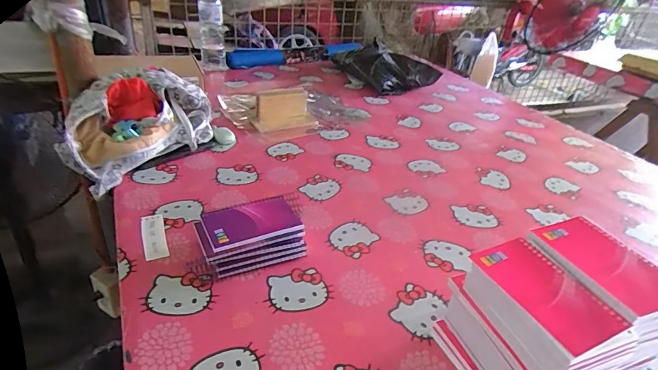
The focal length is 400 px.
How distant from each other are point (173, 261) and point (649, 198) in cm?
94.9

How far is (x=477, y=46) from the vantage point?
6.087ft

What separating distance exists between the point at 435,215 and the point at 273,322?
361 mm

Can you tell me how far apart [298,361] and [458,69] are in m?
1.717

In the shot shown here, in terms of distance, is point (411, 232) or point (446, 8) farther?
point (446, 8)

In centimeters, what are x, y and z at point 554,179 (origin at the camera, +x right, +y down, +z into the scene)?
(49.6, -1.2, 87.3)

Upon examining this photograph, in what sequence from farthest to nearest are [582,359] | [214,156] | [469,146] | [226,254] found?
1. [469,146]
2. [214,156]
3. [226,254]
4. [582,359]

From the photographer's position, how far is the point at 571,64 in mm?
2123

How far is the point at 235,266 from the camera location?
1.798 feet

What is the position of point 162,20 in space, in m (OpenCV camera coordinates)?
(-0.772, -0.763, 1.841)

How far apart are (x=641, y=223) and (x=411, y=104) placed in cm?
64.3

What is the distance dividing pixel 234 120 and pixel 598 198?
0.840 m

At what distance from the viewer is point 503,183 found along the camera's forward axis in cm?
84.4

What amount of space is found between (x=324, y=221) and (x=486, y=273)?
317mm

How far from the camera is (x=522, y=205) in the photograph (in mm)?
781

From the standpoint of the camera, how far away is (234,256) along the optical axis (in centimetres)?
54.2

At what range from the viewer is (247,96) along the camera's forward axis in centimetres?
116.0

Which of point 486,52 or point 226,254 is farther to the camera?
point 486,52

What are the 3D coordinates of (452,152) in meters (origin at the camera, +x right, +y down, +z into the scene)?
(0.297, -0.079, 0.955)

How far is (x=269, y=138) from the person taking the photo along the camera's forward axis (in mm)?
920

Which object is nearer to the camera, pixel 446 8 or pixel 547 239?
pixel 547 239

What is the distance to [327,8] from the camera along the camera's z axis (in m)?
1.599

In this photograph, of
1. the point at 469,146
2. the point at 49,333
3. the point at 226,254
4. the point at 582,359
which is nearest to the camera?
the point at 582,359
